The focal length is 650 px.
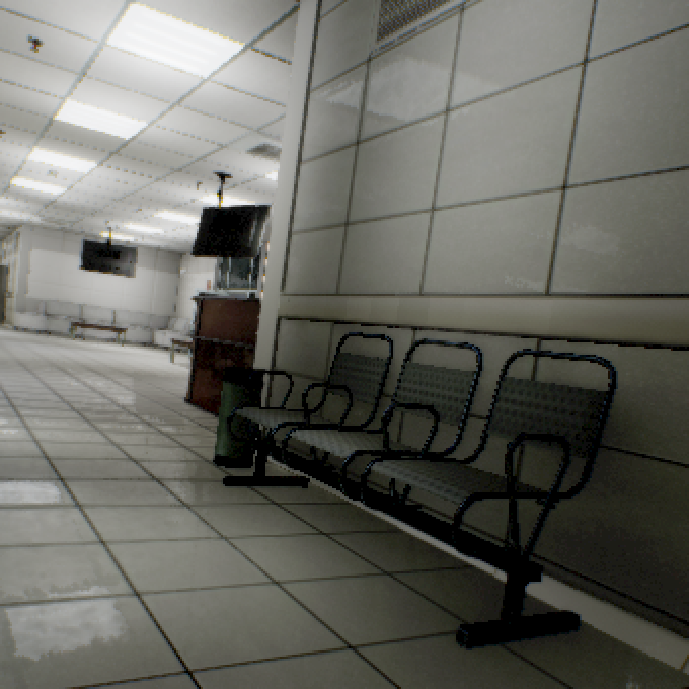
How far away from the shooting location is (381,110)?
3903 mm

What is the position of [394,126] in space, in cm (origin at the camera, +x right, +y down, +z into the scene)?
(27, -120, 378)

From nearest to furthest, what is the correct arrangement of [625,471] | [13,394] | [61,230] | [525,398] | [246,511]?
[625,471] < [525,398] < [246,511] < [13,394] < [61,230]

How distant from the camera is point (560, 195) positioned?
2.72m

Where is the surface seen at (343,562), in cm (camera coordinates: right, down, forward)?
(-1, 90, 258)

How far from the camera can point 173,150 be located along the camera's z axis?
9.40 m

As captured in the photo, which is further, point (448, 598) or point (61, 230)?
point (61, 230)

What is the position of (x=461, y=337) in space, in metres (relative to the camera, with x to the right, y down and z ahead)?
(0.54, -0.02, 3.09)

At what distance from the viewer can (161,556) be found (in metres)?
2.35

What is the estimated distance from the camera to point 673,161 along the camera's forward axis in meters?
2.33

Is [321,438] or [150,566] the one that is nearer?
[150,566]

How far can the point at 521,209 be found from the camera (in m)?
2.88

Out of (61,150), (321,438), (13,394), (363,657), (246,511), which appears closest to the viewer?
(363,657)

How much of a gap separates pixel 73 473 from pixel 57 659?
6.64ft

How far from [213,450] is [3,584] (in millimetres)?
2719

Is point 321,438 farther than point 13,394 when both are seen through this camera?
No

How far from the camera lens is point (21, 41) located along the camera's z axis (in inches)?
247

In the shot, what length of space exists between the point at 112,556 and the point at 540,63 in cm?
265

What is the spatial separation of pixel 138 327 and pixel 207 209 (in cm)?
1154

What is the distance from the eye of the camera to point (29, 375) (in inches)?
309

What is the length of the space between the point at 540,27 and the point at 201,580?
2653 millimetres

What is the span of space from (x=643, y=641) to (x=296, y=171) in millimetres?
3629

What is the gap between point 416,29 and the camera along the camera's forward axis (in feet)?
12.1
